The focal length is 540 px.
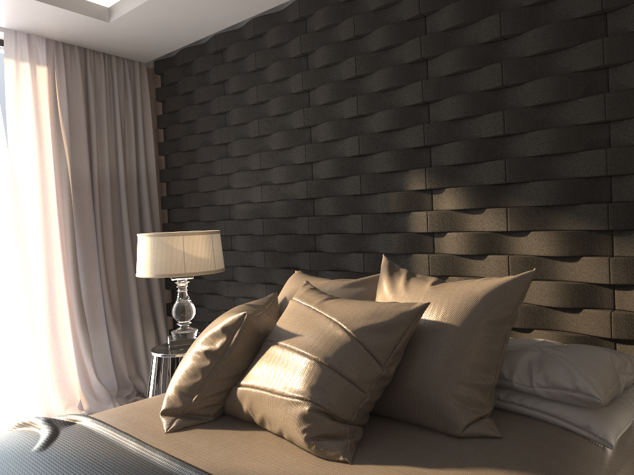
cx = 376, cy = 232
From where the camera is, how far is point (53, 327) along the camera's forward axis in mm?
3448

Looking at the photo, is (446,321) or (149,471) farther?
(446,321)

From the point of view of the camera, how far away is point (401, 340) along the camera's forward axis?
1.65 metres

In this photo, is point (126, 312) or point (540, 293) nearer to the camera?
point (540, 293)

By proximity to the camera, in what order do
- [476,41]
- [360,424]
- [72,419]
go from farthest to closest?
[476,41]
[72,419]
[360,424]

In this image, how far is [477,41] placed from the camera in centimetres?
232

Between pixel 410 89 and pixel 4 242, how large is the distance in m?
2.60

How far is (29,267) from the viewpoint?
133 inches

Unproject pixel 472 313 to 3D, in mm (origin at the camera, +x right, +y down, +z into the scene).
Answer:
(298, 255, 1697)

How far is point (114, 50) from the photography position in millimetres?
3760

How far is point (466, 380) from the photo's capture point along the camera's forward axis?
5.35 feet

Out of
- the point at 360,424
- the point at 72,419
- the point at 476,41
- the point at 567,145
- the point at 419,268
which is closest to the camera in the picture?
the point at 360,424

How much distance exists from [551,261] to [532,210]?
8.5 inches

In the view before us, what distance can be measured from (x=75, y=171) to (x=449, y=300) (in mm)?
2986

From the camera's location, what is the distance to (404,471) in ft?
4.57

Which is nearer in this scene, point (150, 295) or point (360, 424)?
point (360, 424)

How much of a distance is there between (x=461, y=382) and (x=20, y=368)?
3013mm

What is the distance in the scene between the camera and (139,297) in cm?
391

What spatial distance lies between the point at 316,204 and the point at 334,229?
0.65 ft

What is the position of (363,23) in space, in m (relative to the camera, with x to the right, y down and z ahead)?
(-0.06, -1.04, 2.70)

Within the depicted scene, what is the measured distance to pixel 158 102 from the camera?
13.7ft

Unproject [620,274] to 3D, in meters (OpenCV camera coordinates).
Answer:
(0.88, 0.15, 1.97)

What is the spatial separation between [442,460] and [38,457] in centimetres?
114
